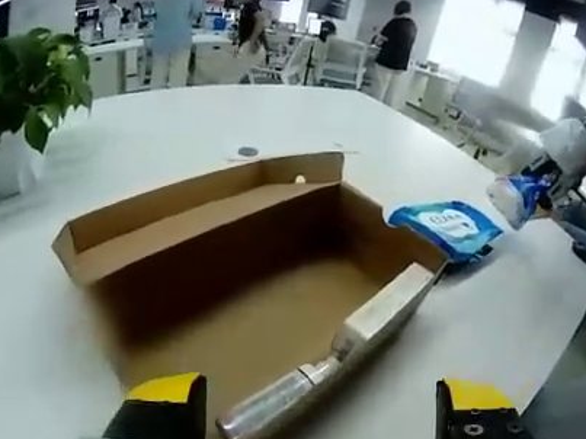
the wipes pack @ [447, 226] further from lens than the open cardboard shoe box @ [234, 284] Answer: yes
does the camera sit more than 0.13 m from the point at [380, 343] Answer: yes
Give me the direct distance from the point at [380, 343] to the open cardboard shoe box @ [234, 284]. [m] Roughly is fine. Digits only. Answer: 0.16
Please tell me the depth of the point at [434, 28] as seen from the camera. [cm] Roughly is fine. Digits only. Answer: 389
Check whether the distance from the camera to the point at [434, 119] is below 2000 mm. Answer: no
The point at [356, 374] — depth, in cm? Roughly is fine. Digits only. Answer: 25
